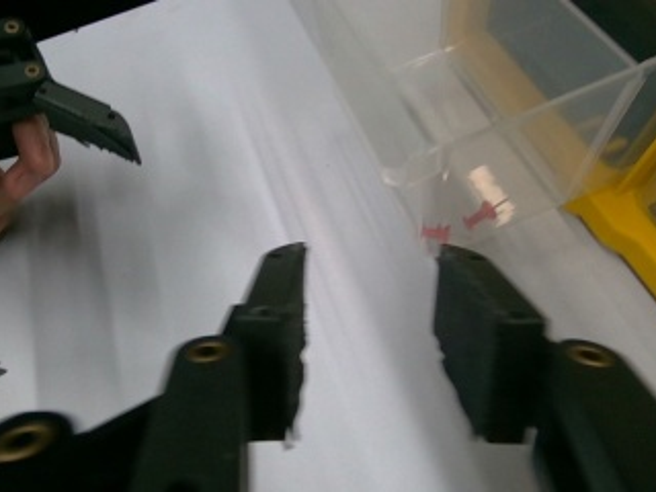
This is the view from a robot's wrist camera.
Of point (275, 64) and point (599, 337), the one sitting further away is point (275, 64).
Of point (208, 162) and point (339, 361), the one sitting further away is point (208, 162).
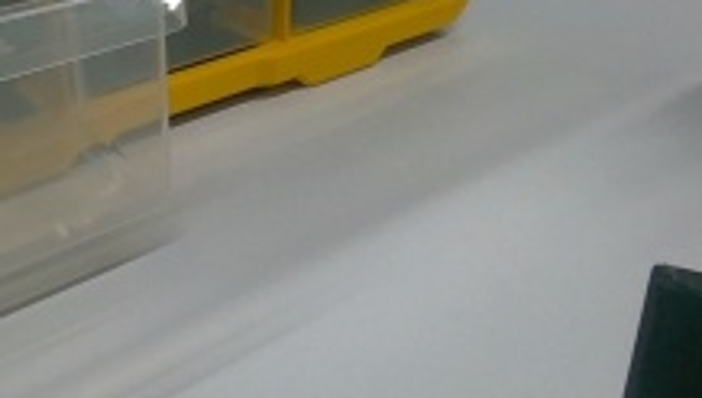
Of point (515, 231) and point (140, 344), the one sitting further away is point (515, 231).
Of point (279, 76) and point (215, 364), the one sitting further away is point (279, 76).
